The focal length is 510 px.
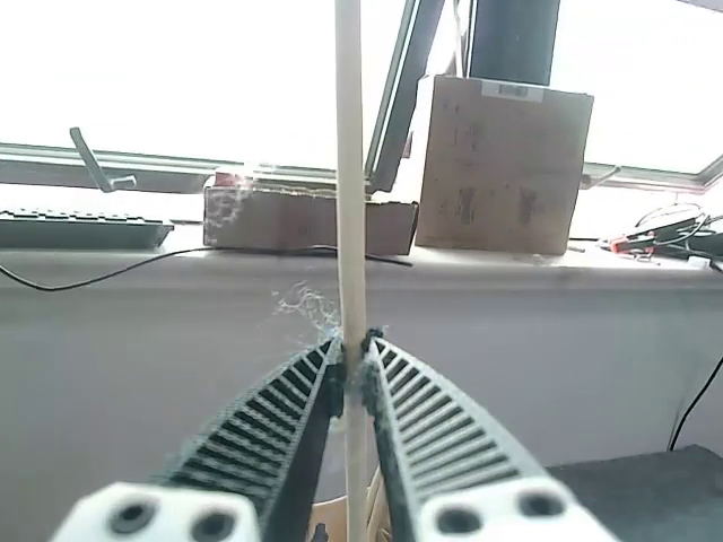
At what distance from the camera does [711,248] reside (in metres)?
0.566

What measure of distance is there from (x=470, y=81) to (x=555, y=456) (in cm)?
45.0

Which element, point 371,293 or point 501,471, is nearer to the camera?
point 501,471

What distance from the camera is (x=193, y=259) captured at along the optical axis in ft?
1.402

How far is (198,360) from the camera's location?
0.468m

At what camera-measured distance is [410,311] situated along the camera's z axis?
1.722 ft

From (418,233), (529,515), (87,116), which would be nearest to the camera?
(529,515)

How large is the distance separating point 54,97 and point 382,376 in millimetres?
760

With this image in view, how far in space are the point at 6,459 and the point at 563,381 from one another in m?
0.568

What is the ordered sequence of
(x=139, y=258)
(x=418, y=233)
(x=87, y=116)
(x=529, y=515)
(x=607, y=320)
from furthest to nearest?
(x=87, y=116) → (x=607, y=320) → (x=418, y=233) → (x=139, y=258) → (x=529, y=515)

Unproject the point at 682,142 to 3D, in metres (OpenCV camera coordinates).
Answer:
(0.610, -0.243, 0.972)

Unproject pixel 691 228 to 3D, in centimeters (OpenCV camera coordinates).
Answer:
(37.4, -4.7, 57.9)

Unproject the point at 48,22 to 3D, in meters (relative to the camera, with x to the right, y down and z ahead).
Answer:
(-0.398, -0.315, 0.644)

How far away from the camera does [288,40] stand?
0.763m

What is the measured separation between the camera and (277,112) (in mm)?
798

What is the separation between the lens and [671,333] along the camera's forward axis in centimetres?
64.3

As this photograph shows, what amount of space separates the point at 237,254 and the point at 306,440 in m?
0.351

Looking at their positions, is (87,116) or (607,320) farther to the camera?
(87,116)

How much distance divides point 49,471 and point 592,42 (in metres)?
0.919

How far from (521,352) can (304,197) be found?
0.316 m

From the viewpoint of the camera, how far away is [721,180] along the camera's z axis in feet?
3.224

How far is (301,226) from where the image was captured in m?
0.435

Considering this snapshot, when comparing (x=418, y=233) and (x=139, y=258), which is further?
(x=418, y=233)
